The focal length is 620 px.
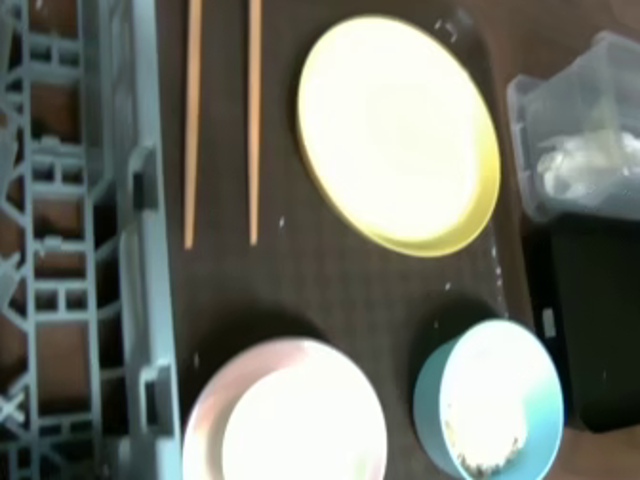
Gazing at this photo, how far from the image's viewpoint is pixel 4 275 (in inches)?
9.93

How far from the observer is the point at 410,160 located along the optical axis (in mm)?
476

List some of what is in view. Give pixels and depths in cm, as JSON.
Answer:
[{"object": "bowls", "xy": [496, 416], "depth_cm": 44.2}]

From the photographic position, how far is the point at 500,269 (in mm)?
499

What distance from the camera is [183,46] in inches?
15.84

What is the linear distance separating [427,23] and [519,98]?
4.38 inches

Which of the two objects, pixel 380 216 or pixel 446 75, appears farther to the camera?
pixel 446 75

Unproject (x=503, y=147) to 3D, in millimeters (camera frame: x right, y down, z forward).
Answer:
(161, -81, 528)

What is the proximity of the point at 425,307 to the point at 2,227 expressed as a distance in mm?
271

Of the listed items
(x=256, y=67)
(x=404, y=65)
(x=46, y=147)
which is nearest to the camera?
(x=46, y=147)

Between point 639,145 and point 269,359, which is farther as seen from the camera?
point 639,145

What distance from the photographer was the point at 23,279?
0.323 meters

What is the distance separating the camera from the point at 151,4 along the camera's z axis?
29.7 cm

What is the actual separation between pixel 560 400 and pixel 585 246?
18.3 centimetres

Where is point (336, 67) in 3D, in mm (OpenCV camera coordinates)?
(13, -123, 454)

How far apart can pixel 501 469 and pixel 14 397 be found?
12.31 inches

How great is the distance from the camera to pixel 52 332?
1.061 ft

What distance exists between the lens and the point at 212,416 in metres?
0.329
